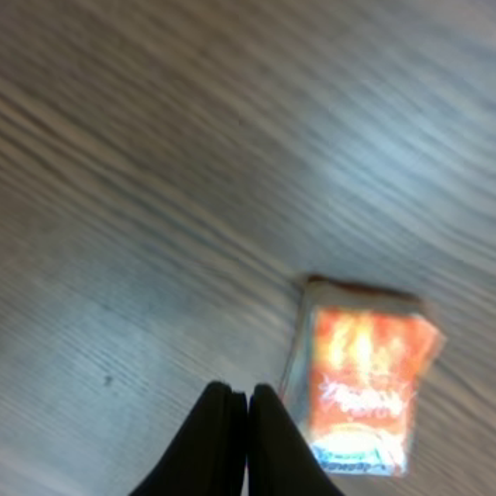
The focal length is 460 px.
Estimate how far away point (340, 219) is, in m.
0.192
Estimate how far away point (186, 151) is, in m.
0.187
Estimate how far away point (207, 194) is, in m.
0.192
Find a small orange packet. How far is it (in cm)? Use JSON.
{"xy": [368, 340], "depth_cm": 17.3}
